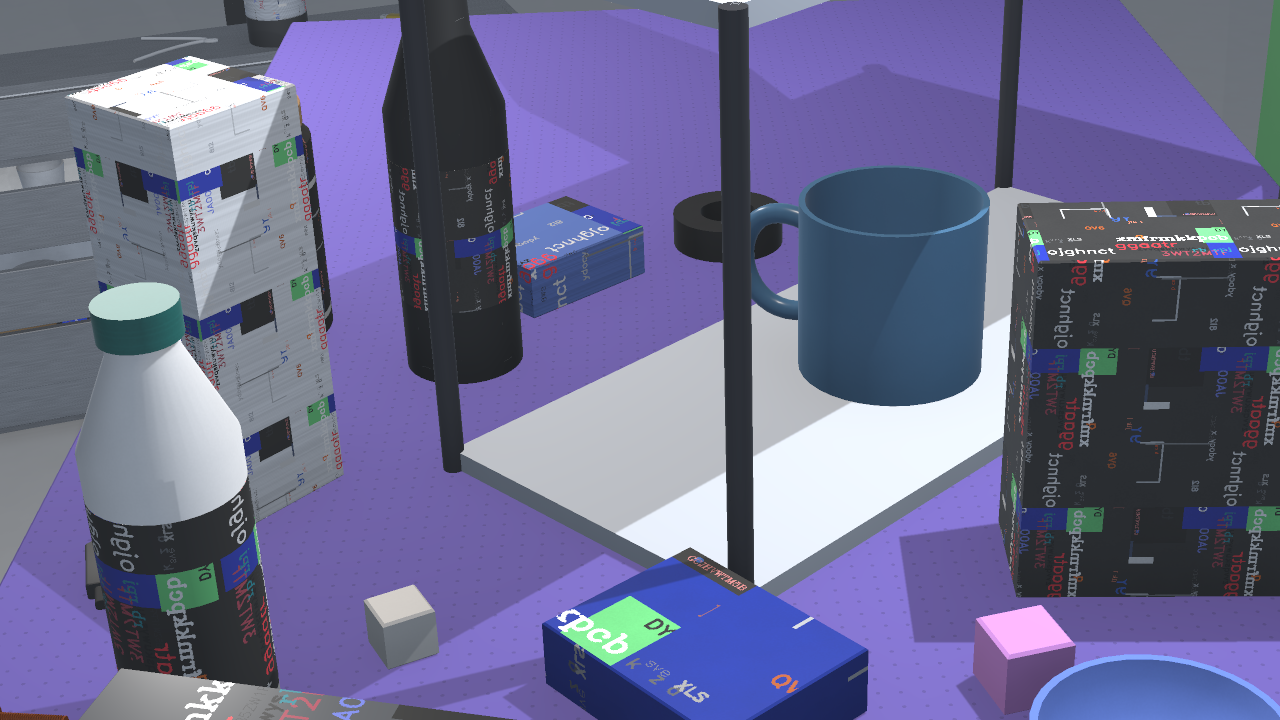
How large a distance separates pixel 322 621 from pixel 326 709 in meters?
0.16

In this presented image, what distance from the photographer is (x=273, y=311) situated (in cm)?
81.0

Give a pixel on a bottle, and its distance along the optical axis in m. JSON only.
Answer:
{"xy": [170, 501], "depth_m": 0.634}

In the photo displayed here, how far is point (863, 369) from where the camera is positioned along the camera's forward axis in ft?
2.91

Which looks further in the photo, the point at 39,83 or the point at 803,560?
the point at 39,83

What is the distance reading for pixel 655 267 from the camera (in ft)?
3.51

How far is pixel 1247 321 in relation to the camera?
70.3 cm

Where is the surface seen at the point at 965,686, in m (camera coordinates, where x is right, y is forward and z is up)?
(0.124, 0.713, -0.124)

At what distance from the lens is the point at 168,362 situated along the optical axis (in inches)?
24.85

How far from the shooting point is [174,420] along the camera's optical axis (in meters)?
0.63

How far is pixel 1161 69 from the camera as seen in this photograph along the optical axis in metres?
1.35

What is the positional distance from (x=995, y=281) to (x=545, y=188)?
31.1 cm

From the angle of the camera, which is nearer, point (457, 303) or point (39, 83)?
point (457, 303)

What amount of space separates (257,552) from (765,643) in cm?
18.8

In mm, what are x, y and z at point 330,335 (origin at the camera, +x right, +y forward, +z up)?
(-166, 1006, 13)

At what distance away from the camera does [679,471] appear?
0.84 m

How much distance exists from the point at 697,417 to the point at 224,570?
0.964ft

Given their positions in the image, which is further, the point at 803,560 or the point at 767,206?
the point at 767,206
